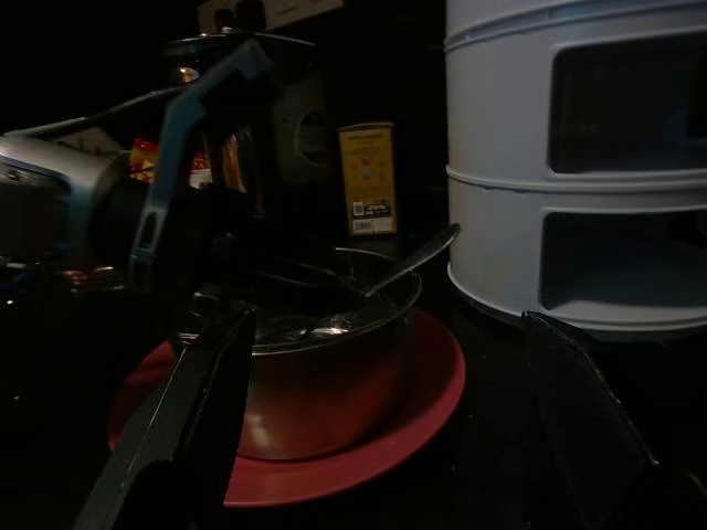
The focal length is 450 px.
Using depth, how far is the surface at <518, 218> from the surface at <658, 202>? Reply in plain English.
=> Straight-line distance, the surface at <518, 218> to the surface at <658, 202>: 3.3 inches.
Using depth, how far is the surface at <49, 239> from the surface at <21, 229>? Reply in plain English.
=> Straight-line distance, the surface at <49, 239> to the surface at <21, 229>: 0.4 inches.
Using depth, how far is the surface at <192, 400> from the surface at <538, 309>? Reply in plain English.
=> Straight-line distance, the surface at <192, 400> to the surface at <538, 309>: 11.8 inches.
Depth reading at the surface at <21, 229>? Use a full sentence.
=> The image puts the surface at <21, 229> at a depth of 7.9 inches.
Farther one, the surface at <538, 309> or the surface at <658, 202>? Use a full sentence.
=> Of the two, the surface at <538, 309> and the surface at <658, 202>, the farther is the surface at <538, 309>.
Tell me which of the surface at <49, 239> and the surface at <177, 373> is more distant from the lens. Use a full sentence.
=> Out of the surface at <49, 239> and the surface at <177, 373>, the one further from the camera is the surface at <49, 239>.
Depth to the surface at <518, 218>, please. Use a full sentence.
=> The surface at <518, 218> lies at roughly 12.3 inches from the camera.
